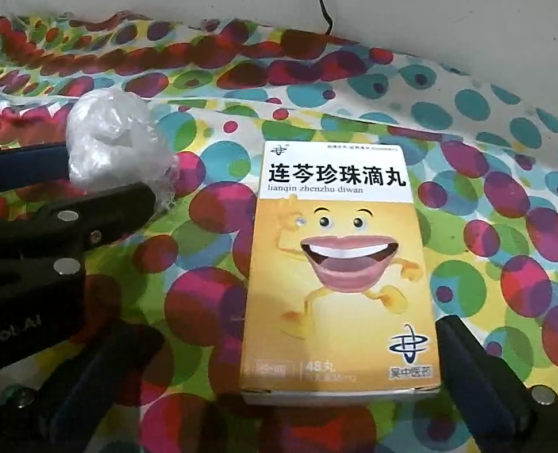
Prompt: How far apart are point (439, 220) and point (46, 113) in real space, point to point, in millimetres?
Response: 225 mm

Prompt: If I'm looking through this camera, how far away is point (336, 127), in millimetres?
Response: 170 mm

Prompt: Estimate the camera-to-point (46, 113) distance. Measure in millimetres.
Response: 176 mm

